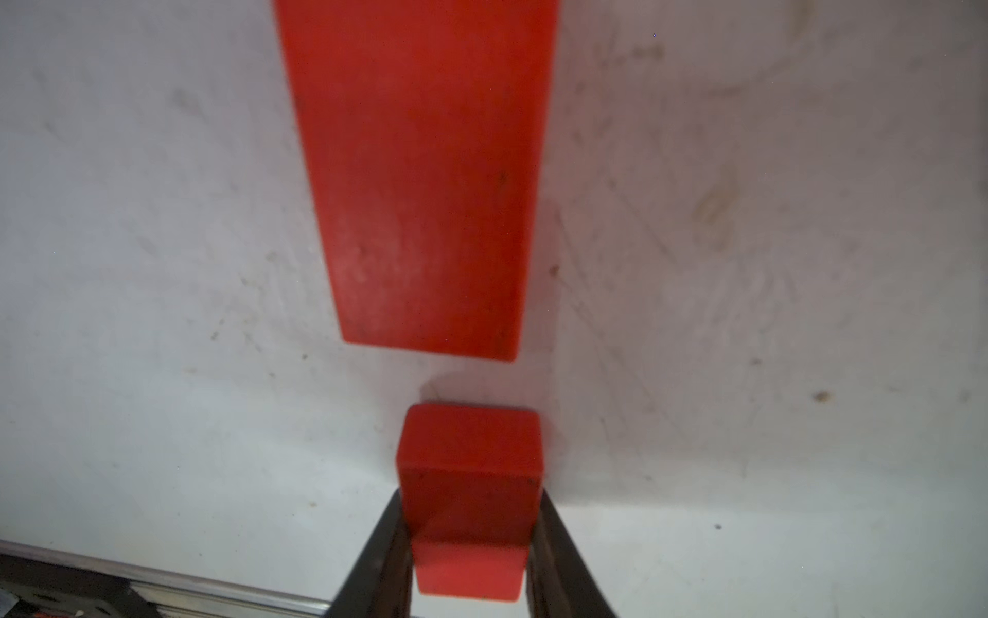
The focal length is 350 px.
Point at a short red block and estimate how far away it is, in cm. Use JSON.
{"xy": [464, 559], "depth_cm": 8.6}
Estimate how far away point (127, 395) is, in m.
0.098
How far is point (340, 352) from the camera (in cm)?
7.9
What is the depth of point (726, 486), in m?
0.084
